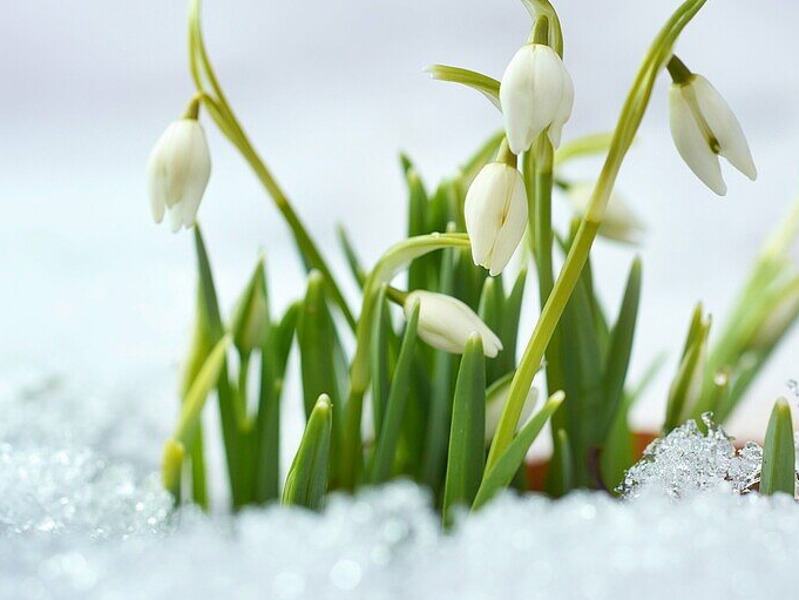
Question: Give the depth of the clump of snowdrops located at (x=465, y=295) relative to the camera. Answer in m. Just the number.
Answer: 0.333

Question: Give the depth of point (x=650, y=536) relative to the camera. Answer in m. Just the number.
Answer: 0.263

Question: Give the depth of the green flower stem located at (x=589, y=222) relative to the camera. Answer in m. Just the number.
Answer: 0.280

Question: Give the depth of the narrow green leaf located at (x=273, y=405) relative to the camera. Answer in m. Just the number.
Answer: 0.337

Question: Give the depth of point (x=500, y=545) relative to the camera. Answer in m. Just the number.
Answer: 0.262

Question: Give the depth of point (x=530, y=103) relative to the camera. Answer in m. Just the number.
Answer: 0.267

